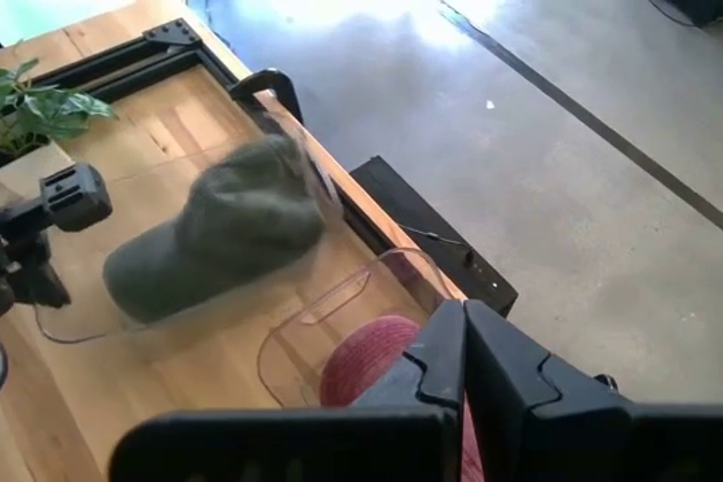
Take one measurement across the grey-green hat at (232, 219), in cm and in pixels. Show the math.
Physical span ~ 20.8 cm
Opposite edges: (105, 278), (309, 184)
Span in the image = sqrt((309 - 105)**2 + (278 - 184)**2) = 225 px
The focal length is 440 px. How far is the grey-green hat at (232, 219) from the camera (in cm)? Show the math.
Depth = focal length * physical span / span in the image = 440 * 20.8 / 225 = 40.7 cm
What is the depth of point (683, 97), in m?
1.923
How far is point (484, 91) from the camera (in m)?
1.867
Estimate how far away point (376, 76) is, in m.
1.868
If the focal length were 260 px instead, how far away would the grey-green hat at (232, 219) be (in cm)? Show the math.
Depth = focal length * physical span / span in the image = 260 * 20.8 / 225 = 24.0 cm
